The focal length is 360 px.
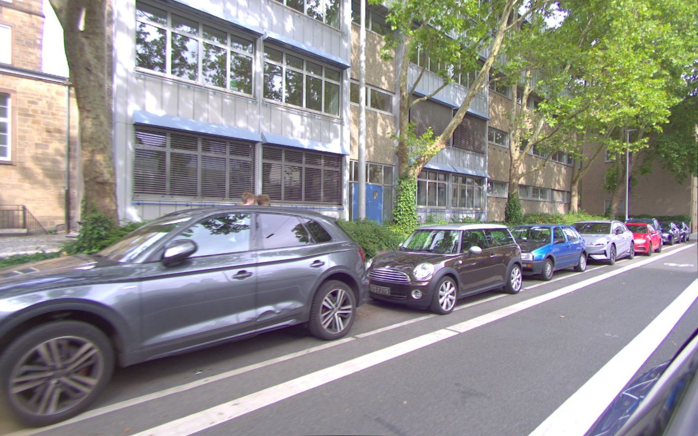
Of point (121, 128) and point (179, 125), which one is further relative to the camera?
point (179, 125)

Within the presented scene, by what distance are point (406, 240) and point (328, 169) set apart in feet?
33.0

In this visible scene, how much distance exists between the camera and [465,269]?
20.2ft

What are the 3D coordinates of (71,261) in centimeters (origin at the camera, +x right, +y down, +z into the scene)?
(-239, 40, 316)

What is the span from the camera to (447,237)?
7940 mm

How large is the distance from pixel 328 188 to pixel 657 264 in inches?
471

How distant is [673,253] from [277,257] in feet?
64.0

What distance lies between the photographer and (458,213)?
22.4 m

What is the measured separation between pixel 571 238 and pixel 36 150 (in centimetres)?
2289

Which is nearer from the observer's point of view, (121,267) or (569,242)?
(121,267)

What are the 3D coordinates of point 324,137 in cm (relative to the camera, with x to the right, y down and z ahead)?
(-84, -313, 1548)

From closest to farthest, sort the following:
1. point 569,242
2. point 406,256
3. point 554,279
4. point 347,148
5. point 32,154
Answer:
point 406,256 → point 554,279 → point 569,242 → point 347,148 → point 32,154

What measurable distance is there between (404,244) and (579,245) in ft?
21.0

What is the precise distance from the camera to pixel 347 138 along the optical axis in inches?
642

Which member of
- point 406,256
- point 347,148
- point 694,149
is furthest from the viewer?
point 694,149

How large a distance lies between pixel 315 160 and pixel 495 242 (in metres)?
11.6

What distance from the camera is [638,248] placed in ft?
47.5

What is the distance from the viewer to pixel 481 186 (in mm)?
24766

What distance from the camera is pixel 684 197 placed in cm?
3722

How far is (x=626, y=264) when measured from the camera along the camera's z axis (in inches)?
472

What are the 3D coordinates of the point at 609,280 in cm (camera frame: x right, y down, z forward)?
(648, 157, 882)

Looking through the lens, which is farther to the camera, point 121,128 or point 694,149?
point 694,149

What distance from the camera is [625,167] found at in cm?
3368
